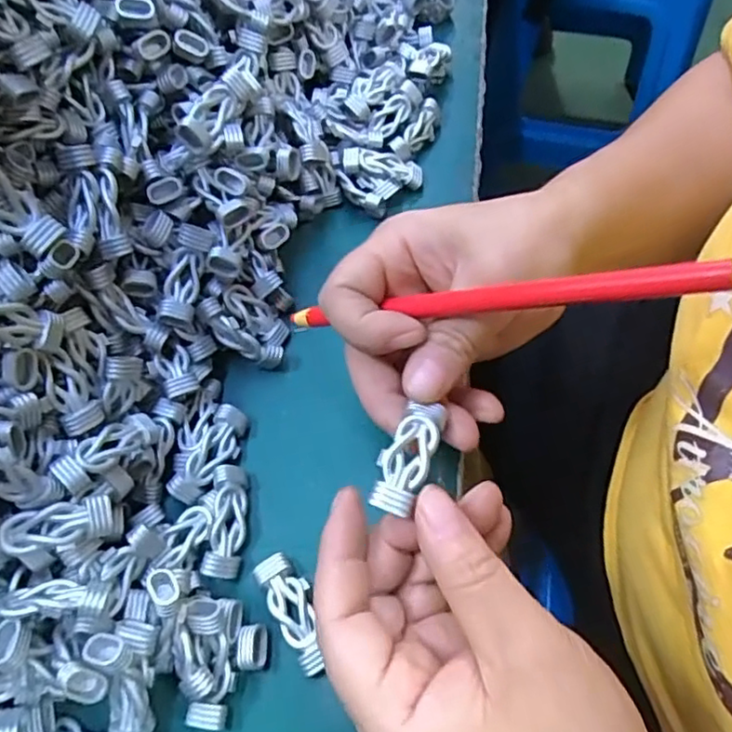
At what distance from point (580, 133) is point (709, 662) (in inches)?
40.32

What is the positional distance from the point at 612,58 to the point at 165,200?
1.148 meters

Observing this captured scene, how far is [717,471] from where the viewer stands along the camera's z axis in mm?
214

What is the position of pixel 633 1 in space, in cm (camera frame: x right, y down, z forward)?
(36.1, -49.3, 80.5)

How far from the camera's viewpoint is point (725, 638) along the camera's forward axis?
190mm

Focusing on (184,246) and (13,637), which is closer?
(13,637)

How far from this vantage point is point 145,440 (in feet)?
0.844

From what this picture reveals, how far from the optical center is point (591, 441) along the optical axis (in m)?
0.428

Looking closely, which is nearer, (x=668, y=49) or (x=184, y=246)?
(x=184, y=246)

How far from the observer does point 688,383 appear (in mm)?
232

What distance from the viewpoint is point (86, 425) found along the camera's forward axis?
24.4 cm

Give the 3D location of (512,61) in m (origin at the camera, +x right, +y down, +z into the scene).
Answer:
(0.214, -0.448, 0.882)

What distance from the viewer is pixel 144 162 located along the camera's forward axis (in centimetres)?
26.3

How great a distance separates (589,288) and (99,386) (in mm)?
196

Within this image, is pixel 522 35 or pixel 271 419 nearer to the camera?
pixel 271 419

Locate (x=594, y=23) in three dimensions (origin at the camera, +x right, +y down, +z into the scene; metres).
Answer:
(0.412, -0.618, 1.078)

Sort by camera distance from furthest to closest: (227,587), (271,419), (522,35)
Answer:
(522,35) → (271,419) → (227,587)

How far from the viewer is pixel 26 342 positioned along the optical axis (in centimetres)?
22.5

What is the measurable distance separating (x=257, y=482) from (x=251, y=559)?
3.3 cm

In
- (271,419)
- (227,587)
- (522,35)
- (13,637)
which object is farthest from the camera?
(522,35)

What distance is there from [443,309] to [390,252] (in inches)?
1.21

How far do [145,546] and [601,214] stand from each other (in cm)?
22.8

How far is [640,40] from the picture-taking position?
45.14 inches
